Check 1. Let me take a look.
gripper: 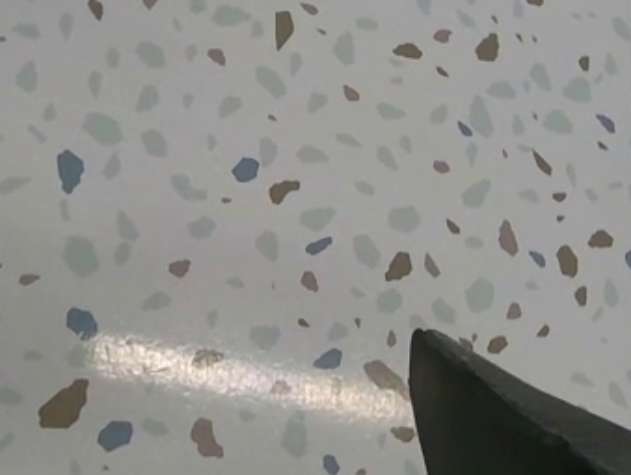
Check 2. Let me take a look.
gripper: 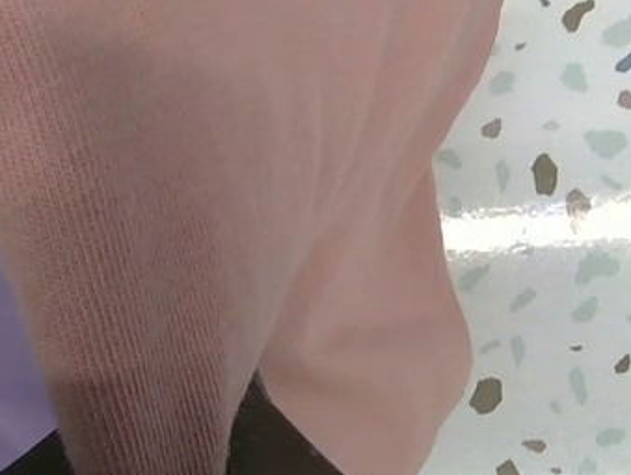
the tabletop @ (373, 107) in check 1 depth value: 41.5 centimeters.
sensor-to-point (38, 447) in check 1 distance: 29.6 centimeters.
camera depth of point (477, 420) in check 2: 36.9 centimeters.
